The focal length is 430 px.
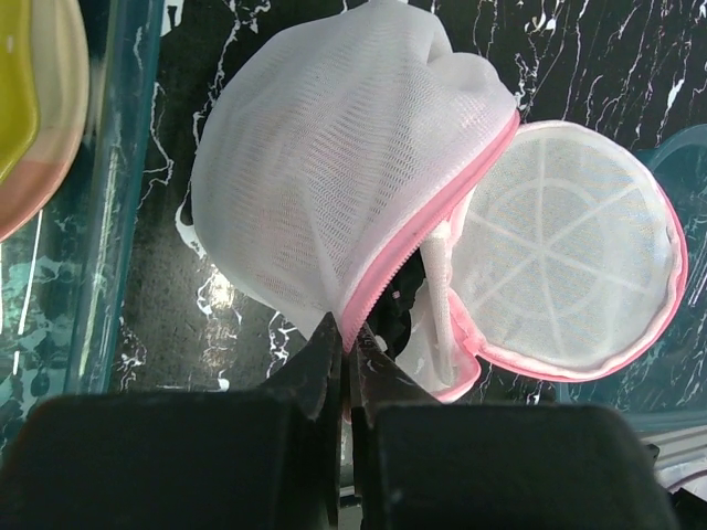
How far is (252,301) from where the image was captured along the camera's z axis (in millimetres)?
269

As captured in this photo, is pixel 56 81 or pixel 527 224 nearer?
pixel 56 81

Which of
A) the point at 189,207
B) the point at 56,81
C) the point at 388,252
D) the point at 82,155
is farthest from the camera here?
the point at 189,207

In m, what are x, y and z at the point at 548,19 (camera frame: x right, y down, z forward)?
(0.139, -0.180, 0.306)

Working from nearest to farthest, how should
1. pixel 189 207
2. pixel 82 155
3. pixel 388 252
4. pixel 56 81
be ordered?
1. pixel 388 252
2. pixel 56 81
3. pixel 82 155
4. pixel 189 207

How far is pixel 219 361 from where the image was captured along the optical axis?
272mm

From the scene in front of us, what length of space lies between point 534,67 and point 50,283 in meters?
0.34

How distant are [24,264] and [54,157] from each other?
59 millimetres

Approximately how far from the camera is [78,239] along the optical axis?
0.22 m

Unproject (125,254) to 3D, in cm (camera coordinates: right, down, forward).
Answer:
(-8.3, -0.5, 15.5)

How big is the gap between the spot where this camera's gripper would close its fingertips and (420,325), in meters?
0.07

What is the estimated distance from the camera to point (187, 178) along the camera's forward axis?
0.23 m

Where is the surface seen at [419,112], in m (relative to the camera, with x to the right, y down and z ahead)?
(0.019, -0.047, 0.129)

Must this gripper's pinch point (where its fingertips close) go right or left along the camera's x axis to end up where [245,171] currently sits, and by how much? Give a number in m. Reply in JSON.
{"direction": "left", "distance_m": 0.041}

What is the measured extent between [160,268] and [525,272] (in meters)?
0.22

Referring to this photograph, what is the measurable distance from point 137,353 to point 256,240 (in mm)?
139

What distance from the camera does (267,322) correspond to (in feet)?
0.91

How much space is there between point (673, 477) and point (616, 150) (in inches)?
25.56

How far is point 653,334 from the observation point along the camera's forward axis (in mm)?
266

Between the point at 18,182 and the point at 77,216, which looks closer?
the point at 18,182

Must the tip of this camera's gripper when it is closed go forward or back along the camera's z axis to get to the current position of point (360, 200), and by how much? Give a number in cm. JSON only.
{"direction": "back", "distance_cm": 2.0}

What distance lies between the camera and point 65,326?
8.89 inches

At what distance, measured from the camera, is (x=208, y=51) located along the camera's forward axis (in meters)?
0.22

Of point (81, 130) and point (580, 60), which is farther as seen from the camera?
point (580, 60)

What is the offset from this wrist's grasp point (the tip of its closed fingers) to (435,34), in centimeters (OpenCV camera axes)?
(3.1, -10.5, 0.6)

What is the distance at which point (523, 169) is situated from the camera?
26.9 cm

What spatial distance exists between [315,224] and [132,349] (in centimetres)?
16.9
